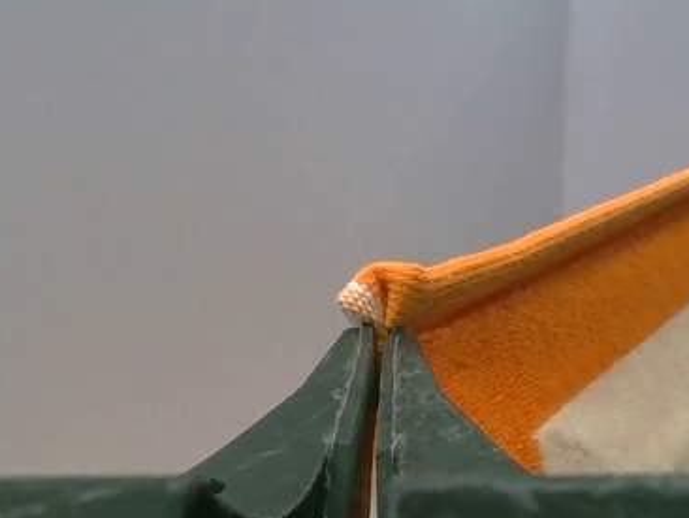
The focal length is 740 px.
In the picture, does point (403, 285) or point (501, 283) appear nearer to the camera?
point (403, 285)

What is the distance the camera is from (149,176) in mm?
688

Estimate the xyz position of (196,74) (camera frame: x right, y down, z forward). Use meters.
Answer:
(-0.134, -0.169, 0.690)

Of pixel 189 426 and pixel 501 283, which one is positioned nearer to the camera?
pixel 501 283

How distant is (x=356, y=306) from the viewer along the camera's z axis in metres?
0.153

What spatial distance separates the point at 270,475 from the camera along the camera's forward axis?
0.077 m

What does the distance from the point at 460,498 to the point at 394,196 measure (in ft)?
2.696

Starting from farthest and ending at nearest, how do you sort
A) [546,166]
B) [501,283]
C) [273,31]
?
[546,166] → [273,31] → [501,283]

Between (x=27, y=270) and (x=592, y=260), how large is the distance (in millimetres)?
548

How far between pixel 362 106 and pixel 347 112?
0.064 ft

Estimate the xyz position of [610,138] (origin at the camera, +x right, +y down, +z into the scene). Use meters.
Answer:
(0.352, -0.159, 0.945)

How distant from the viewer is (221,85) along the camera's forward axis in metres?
0.704

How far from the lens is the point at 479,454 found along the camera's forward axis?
82mm

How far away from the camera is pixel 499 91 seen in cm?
89.5

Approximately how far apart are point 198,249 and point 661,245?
54.3cm

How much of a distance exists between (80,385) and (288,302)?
22.4 centimetres

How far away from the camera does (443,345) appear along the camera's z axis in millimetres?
170

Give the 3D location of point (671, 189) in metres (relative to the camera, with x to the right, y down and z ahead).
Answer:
(0.119, -0.026, 0.260)

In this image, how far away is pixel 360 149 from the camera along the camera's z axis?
80.7 centimetres

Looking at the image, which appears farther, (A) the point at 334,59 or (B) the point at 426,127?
(B) the point at 426,127

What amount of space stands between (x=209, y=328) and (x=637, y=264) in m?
0.576

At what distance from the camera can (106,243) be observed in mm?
680

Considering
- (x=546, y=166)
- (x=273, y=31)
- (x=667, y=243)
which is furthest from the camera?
(x=546, y=166)
